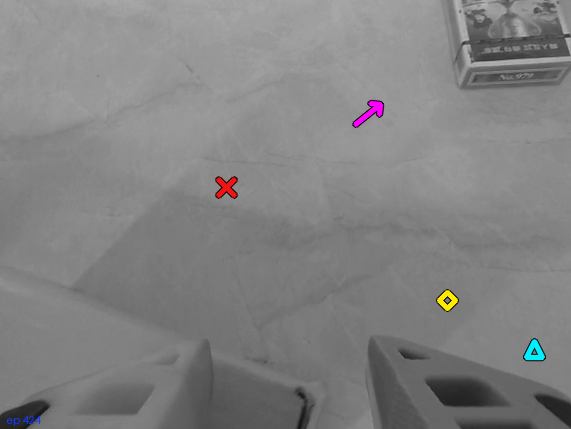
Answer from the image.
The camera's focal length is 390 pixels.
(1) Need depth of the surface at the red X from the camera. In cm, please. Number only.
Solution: 23.4
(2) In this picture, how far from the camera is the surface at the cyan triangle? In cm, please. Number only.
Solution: 18.3
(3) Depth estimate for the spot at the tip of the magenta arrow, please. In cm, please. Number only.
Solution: 24.3
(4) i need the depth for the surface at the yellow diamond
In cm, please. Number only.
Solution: 19.6
